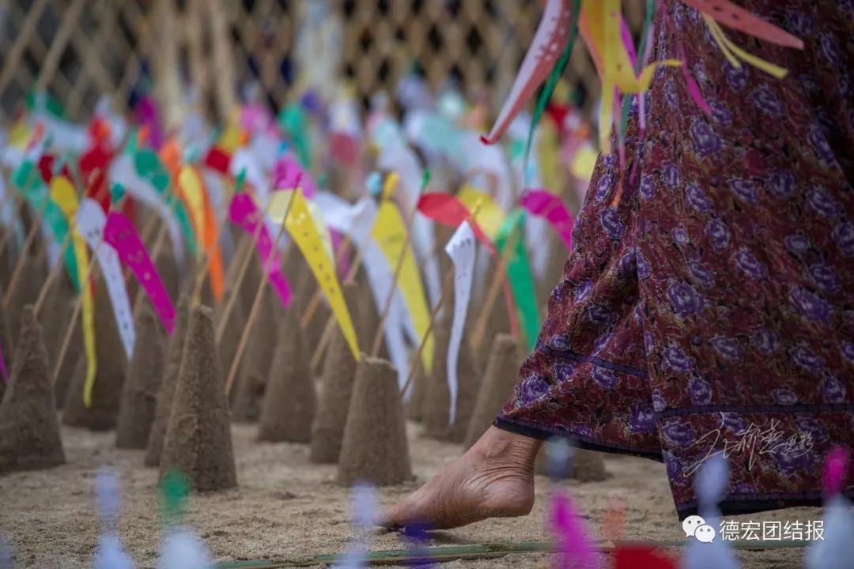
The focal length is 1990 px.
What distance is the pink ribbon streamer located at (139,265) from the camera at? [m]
Depth: 3.291 m.
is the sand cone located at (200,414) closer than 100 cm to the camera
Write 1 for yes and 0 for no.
0
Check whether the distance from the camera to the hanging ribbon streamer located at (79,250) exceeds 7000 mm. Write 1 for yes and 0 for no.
0
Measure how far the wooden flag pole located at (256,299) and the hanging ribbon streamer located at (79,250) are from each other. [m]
I'd say 0.373 m.
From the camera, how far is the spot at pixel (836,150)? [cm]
It's 252.0 cm away.
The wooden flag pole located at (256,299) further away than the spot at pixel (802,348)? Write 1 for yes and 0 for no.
1
